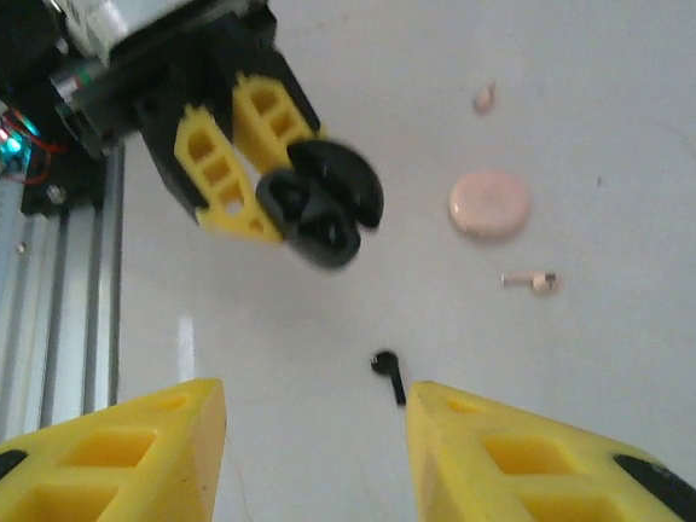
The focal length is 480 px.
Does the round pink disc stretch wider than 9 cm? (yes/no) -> no
